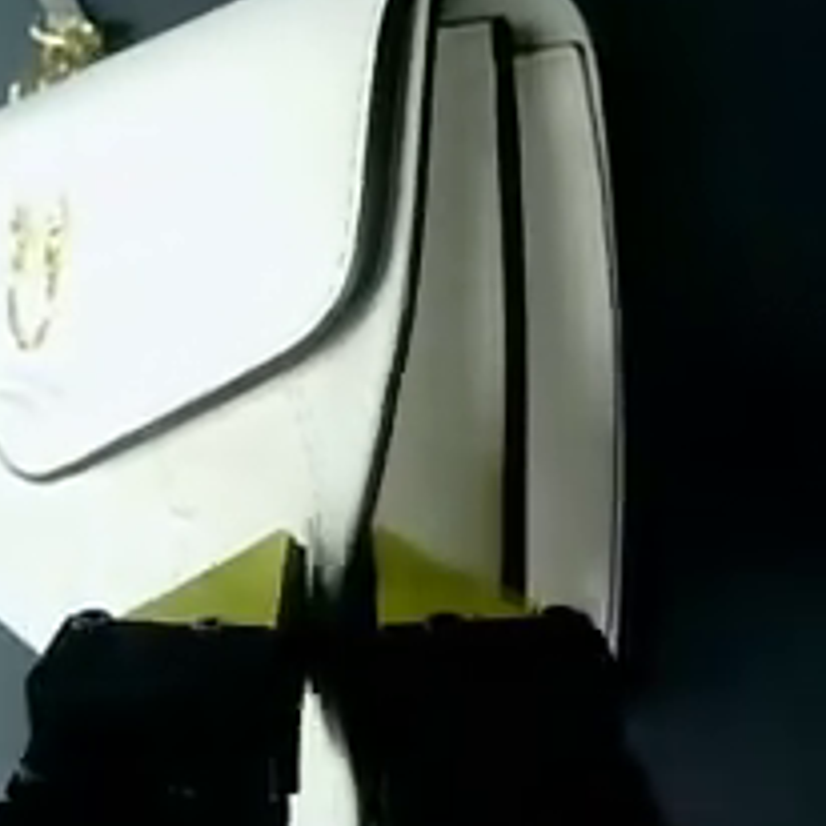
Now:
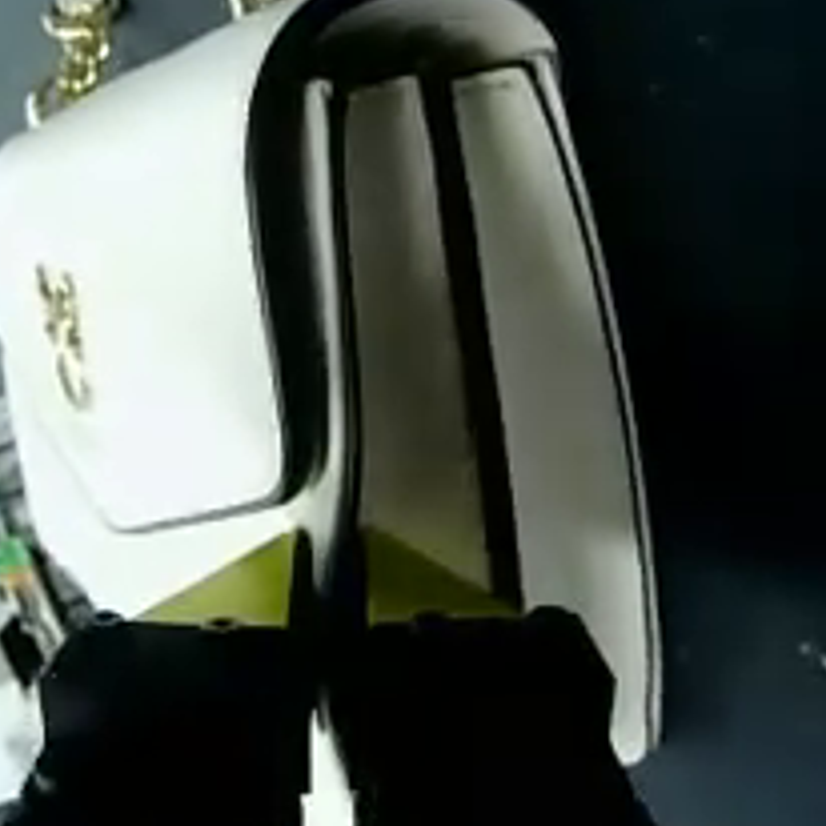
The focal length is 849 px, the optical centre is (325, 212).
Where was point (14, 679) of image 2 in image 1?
out of view
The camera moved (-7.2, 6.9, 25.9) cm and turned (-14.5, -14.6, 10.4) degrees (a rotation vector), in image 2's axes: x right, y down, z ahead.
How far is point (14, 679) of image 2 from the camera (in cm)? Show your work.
In image 1: out of view, so can't triangulate
Estimated depth ≈ 313.7 cm
